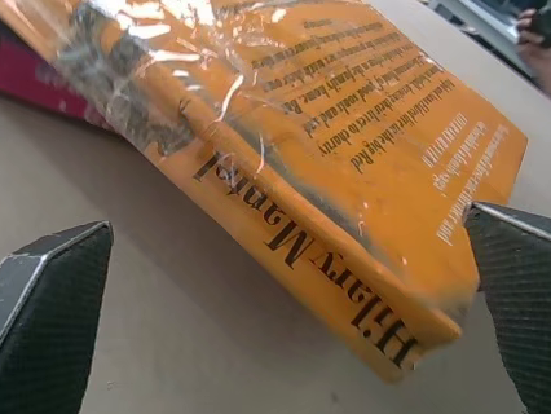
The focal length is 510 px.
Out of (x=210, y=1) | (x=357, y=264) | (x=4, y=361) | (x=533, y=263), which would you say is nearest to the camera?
(x=4, y=361)

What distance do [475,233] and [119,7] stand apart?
0.105 metres

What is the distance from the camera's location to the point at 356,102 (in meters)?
0.174

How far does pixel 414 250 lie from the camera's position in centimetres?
12.7

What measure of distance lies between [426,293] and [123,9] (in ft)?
0.346

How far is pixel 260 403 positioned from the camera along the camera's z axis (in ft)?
0.442

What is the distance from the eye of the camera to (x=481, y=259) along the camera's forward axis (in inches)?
4.00

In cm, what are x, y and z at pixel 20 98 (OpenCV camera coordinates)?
(-8.6, -3.6, 16.5)

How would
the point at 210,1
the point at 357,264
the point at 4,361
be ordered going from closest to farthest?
1. the point at 4,361
2. the point at 357,264
3. the point at 210,1

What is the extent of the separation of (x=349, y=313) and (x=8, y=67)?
0.424 feet

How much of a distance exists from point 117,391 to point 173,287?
0.035 metres

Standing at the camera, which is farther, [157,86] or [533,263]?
[157,86]

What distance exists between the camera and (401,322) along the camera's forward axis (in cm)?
11.5

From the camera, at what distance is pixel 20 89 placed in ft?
0.528

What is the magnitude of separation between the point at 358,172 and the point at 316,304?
40mm

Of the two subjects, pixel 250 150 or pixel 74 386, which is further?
pixel 250 150

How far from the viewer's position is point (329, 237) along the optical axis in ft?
0.373

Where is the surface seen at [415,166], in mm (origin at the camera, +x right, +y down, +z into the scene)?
(43, -13, 162)

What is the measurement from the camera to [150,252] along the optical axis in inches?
5.88

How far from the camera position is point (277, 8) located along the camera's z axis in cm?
17.2

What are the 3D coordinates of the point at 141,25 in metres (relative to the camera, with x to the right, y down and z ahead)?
(-0.035, -0.048, 0.133)
